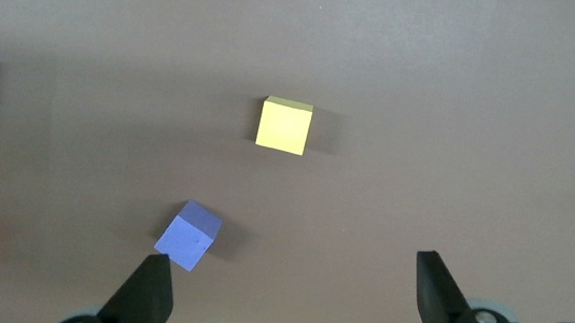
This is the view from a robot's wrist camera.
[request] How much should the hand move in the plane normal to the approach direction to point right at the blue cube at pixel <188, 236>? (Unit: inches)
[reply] left: 6.5 in / down: 6.4 in
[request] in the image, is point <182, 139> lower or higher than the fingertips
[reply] higher
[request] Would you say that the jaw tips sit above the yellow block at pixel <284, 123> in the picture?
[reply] no
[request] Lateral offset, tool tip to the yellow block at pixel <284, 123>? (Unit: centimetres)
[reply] left: 3.4 cm
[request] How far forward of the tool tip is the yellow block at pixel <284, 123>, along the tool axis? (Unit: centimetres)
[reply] roughly 37.9 cm
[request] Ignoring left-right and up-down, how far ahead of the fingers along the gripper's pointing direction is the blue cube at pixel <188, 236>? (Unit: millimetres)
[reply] roughly 384 mm
